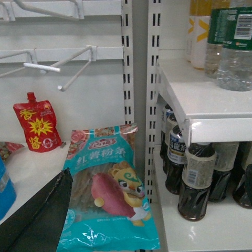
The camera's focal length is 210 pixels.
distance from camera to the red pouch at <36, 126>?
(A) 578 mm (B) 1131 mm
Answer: (A)
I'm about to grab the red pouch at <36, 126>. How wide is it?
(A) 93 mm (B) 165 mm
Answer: (A)
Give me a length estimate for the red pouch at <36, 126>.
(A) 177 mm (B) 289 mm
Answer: (A)
